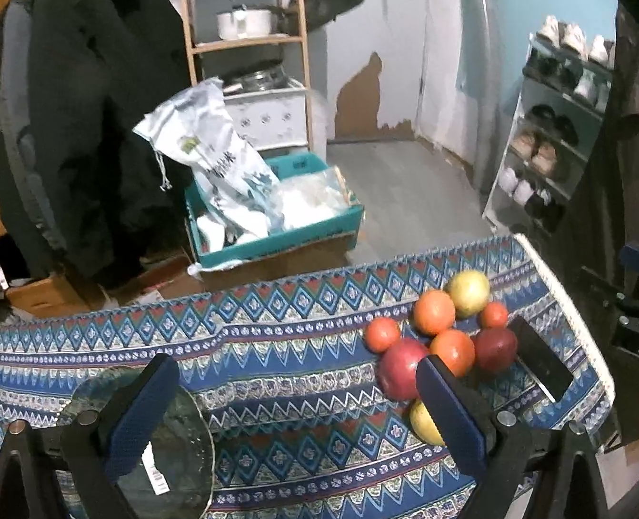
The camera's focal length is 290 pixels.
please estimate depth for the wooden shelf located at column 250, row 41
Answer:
The estimated depth of the wooden shelf located at column 250, row 41 from the camera is 56.6 centimeters.
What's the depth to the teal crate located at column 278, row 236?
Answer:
The picture puts the teal crate located at column 278, row 236 at a depth of 55.0 centimeters.
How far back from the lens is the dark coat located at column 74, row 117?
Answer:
The dark coat located at column 74, row 117 lies at roughly 33.8 centimeters from the camera.
